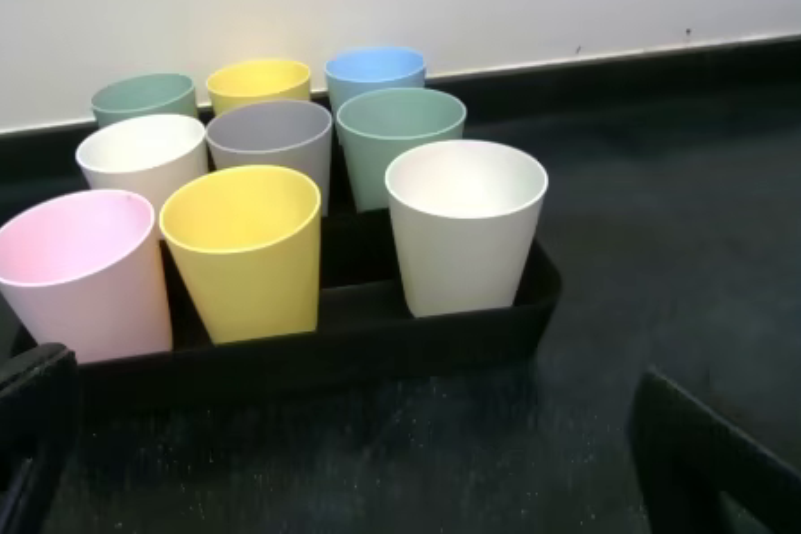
Q1. Looking at the pink cup near (x=72, y=258), how wide is it?
A1. 6.7 centimetres

Q2. Looking at the yellow cup near (x=242, y=214), how wide is it?
A2. 6.4 centimetres

Q3. Depth reading at the black tray?
A3. 27.4 centimetres

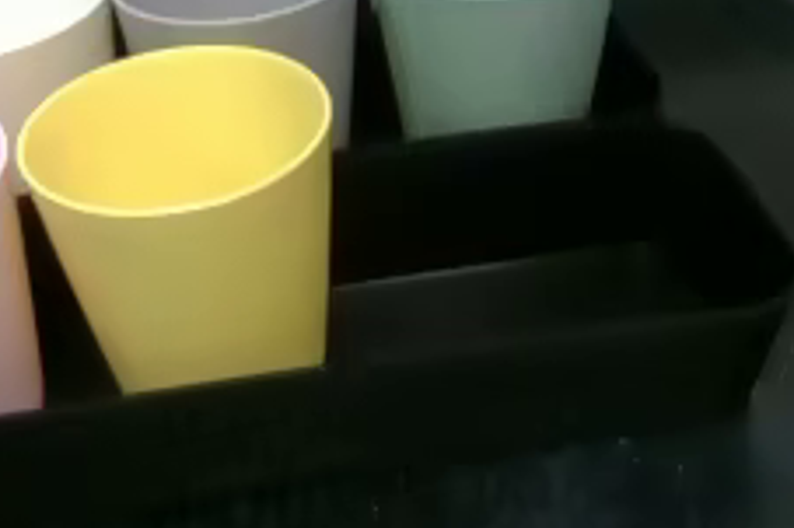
Q4. Depth reading at the yellow cup near (x=176, y=141)?
A4. 30.1 centimetres

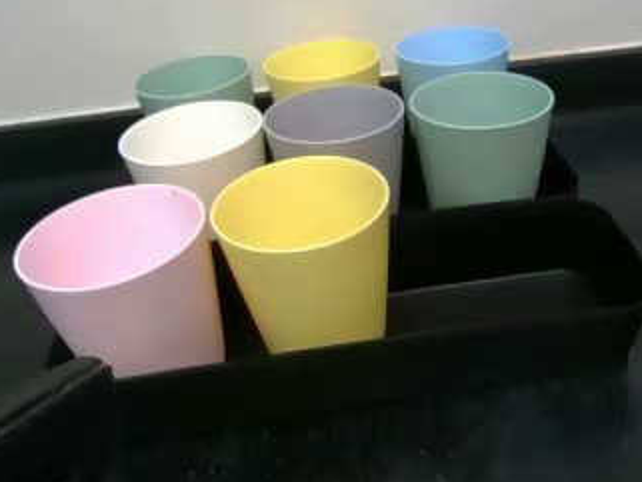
Q5. Depth reading at the black tray near (x=521, y=277)?
A5. 35.1 centimetres

